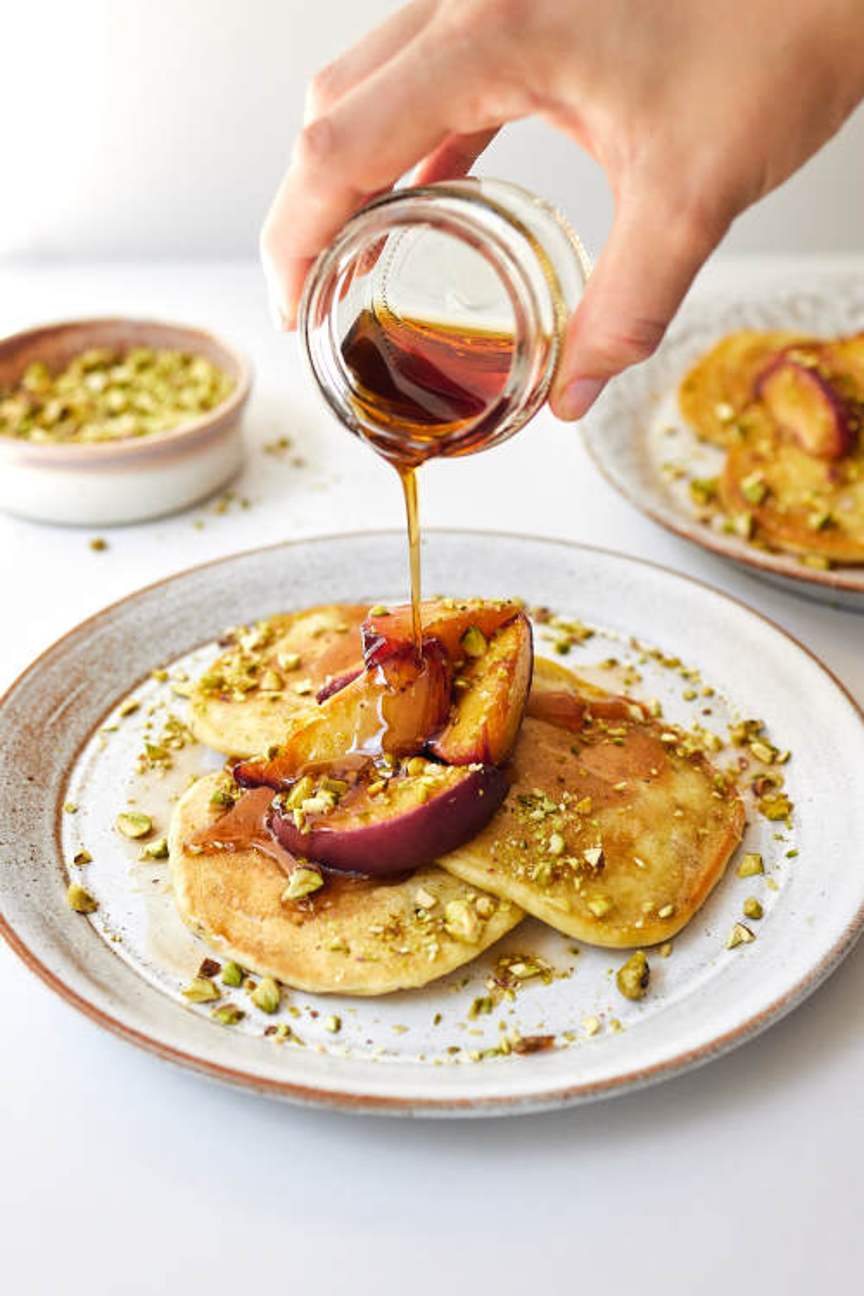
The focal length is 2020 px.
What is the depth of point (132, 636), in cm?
61.1
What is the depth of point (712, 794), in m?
0.546
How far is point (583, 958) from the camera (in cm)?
50.8
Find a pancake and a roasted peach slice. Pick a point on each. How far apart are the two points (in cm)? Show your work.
Pancake: pixel (330, 916), depth: about 50.8 cm
Roasted peach slice: pixel (391, 818), depth: about 50.5 cm
Gap in the image plane: about 2.9 cm
Depth gap = 50.8 - 50.5 = 0.3 cm
Total distance = sqrt(gap in the image plane^2 + depth gap^2) = sqrt(2.9^2 + 0.3^2) = 2.9 cm
